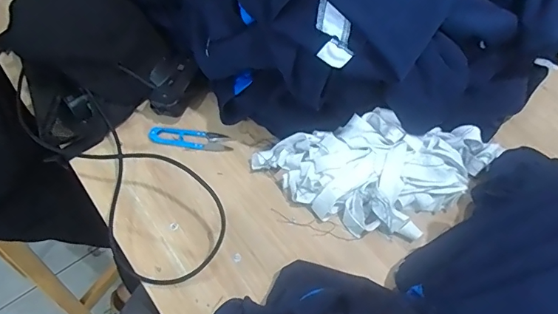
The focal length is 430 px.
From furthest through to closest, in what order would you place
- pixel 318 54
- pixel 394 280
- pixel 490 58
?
pixel 490 58 → pixel 394 280 → pixel 318 54

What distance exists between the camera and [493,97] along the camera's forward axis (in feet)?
1.956

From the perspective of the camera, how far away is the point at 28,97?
640 millimetres

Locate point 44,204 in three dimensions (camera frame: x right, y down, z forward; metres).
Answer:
(-0.349, 0.071, 0.623)

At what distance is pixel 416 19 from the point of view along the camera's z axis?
1.541ft

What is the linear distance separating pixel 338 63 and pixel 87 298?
913mm

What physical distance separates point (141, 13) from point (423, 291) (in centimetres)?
52.6

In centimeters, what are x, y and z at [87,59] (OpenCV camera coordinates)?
(-26.3, -13.3, 59.0)

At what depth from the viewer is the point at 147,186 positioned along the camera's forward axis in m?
0.577

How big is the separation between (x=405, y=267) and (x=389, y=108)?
0.660 ft

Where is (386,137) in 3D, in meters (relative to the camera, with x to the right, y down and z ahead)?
(0.139, -0.024, 0.577)

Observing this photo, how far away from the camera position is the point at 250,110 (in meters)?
0.583

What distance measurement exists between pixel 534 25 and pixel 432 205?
23.5cm

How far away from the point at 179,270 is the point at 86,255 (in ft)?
2.931

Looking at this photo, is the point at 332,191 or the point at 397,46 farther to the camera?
the point at 332,191

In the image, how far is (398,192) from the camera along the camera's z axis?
1.799ft

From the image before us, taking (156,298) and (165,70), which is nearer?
(156,298)

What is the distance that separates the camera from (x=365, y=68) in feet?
1.616

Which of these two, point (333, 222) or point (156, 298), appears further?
point (333, 222)

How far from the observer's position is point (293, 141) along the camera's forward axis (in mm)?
593

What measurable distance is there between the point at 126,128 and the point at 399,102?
0.376 m

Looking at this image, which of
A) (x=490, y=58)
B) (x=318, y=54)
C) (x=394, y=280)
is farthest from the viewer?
(x=490, y=58)

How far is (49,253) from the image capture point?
123.9cm
